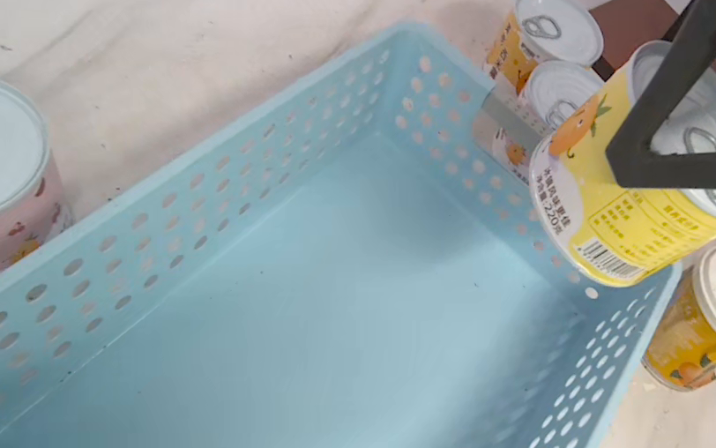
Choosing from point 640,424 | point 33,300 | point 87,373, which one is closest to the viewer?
point 33,300

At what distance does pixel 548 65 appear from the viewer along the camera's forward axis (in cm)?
40.3

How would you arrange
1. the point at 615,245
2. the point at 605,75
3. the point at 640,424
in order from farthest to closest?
the point at 605,75
the point at 640,424
the point at 615,245

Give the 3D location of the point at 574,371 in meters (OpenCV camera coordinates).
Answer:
(0.126, 0.080, 0.325)

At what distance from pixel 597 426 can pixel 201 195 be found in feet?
0.673

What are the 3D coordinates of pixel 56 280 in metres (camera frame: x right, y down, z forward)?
(-0.110, 0.020, 0.247)

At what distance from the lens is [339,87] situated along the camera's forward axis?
33.2 centimetres

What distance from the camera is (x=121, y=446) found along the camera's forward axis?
0.930ft

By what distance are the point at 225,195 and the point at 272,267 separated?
0.052m

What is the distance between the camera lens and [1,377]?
0.841 feet

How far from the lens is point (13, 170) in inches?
10.93

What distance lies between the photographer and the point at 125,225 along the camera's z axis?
0.260 m

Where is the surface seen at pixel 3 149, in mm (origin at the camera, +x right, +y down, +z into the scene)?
(-145, -29, 282)

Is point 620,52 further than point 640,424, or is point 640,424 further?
point 620,52

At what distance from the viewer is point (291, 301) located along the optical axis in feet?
1.107

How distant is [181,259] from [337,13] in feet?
0.779

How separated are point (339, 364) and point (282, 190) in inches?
3.97

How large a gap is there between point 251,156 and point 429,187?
136mm

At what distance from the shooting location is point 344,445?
0.303 meters

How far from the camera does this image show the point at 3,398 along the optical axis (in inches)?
10.50

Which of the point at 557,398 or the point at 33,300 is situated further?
the point at 557,398

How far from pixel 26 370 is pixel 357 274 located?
0.532 feet

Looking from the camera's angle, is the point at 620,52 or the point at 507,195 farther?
the point at 620,52
